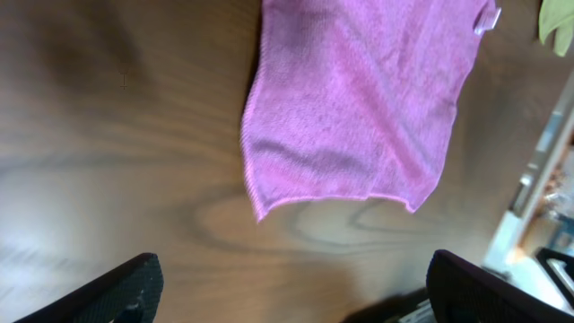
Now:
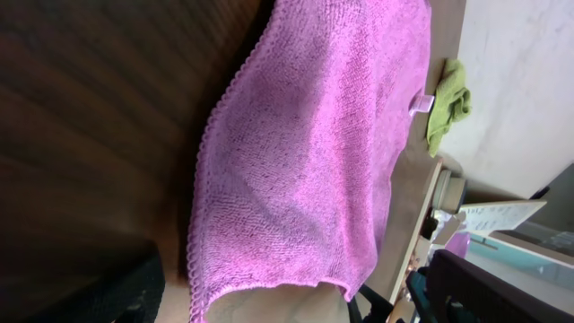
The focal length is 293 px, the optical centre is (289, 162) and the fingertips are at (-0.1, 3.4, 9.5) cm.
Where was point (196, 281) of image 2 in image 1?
[257, 196]
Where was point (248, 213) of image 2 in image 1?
[279, 159]
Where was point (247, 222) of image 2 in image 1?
[280, 163]
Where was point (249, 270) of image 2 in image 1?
[298, 189]
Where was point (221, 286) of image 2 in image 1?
[280, 198]
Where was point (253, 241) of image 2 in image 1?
[288, 173]
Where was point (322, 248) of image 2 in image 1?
[357, 173]
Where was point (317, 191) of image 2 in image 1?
[347, 134]
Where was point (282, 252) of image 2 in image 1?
[313, 178]
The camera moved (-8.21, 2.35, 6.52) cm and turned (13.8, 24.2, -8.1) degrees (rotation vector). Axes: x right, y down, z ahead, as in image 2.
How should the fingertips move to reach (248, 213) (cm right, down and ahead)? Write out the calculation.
Match in image 1: (279, 159)
Lens distortion: small
Corrected for the turn = (279, 159) rotated by (-13.8, -24.2, 8.1) degrees = (138, 224)
Disparity in x = 138 - 248 = -110 px
Pixels from centre = 138 - 289 = -151 px
Depth = (focal length × move right - pixels from centre × move ahead) / disparity = (293 × (-8.21) - (-151) × 6.52) / (-110) = (-2405.53 - (-984.52)) / (-110) = -1421.01 / (-110) = 12.9 cm
Right of the camera = (x - centre x) × depth / focal length = (248 - 289) × 12.9 / 293 = -1.8 cm
Down from the camera = (y - centre y) × depth / focal length = (213 - 162) × 12.9 / 293 = 2.2 cm
From the fingertips = (right, down, depth) - fingertips = (-1.8, 2.2, 12.9) - (-0.1, 3.4, 9.5) = (-1.7, -1.2, 3.4) cm
Between the fingers? no
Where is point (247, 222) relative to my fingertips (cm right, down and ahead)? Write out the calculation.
Match in image 1: (280, 163)
Lens distortion: small
Corrected for the turn = (280, 163) rotated by (-13.8, -24.2, 8.1) degrees = (138, 229)
Disparity in x = 138 - 247 = -109 px
Pixels from centre = 138 - 289 = -151 px
Depth = (focal length × move right - pixels from centre × move ahead) / disparity = (293 × (-8.21) - (-151) × 6.52) / (-109) = (-2405.53 - (-984.52)) / (-109) = -1421.01 / (-109) = 13.0 cm
Right of the camera = (x - centre x) × depth / focal length = (247 - 289) × 13.0 / 293 = -1.9 cm
Down from the camera = (y - centre y) × depth / focal length = (222 - 162) × 13.0 / 293 = 2.7 cm
From the fingertips = (right, down, depth) - fingertips = (-1.9, 2.7, 13.0) - (-0.1, 3.4, 9.5) = (-1.8, -0.7, 3.5) cm
Between the fingers? no
